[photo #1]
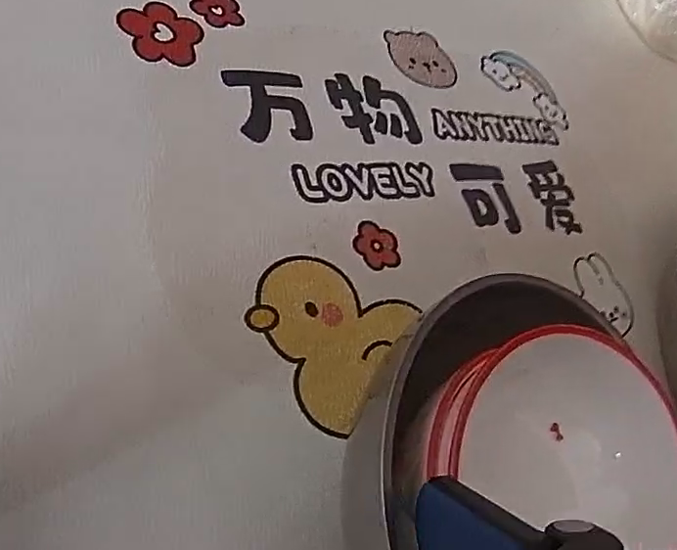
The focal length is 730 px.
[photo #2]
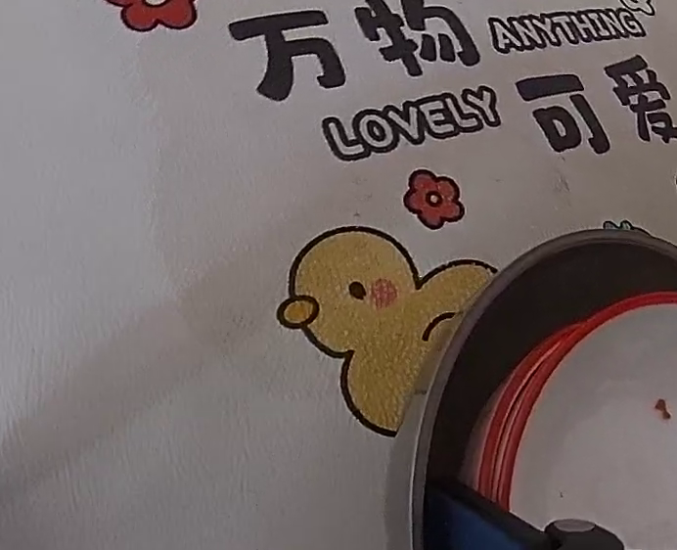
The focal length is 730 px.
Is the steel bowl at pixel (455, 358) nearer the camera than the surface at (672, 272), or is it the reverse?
steel bowl at pixel (455, 358)

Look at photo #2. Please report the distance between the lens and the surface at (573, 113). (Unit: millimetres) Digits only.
251

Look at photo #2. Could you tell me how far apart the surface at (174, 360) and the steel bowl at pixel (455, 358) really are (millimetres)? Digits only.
73

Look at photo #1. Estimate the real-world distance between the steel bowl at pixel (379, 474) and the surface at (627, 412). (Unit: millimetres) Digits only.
82

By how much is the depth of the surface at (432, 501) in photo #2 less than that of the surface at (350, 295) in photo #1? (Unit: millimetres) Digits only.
112

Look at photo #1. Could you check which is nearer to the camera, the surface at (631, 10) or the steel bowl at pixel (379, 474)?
steel bowl at pixel (379, 474)

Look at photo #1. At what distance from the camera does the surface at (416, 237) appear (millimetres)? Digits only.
267

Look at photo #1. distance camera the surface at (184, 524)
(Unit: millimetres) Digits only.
178

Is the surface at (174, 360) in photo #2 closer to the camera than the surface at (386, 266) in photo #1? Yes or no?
Yes

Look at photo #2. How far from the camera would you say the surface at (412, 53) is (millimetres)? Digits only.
236

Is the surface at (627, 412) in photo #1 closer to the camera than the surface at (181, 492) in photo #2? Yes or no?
No

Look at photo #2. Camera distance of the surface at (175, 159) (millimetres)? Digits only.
195

